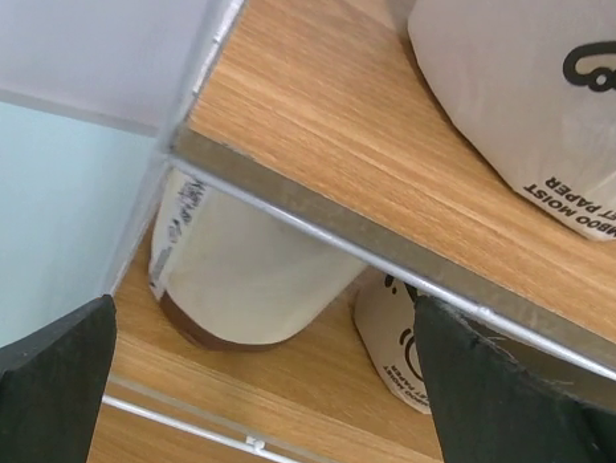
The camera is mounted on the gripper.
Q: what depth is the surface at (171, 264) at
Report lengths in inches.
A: Roughly 9.4in.
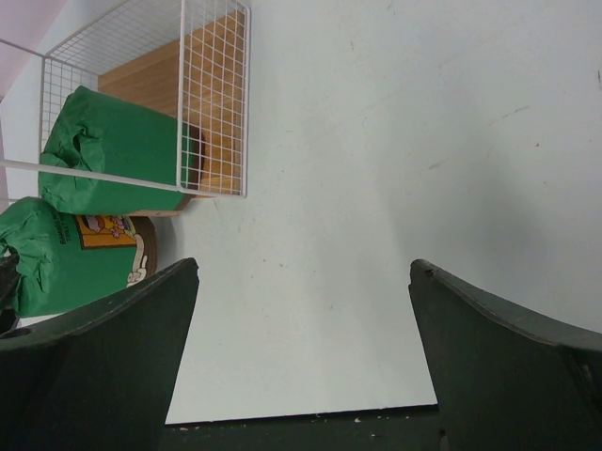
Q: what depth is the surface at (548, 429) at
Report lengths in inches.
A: Roughly 2.8in.
